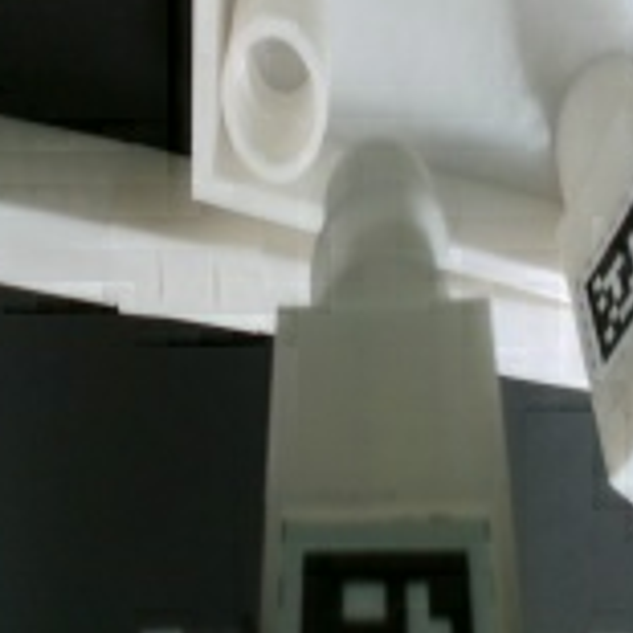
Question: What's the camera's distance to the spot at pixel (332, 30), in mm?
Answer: 219 mm

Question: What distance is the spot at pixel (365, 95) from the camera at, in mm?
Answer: 227 mm

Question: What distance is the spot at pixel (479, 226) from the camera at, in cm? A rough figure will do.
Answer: 22 cm

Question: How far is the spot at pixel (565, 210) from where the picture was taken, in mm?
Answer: 216 mm

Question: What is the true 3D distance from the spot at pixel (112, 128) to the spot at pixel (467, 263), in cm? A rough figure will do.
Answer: 13 cm

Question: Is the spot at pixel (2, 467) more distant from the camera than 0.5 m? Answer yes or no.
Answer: No

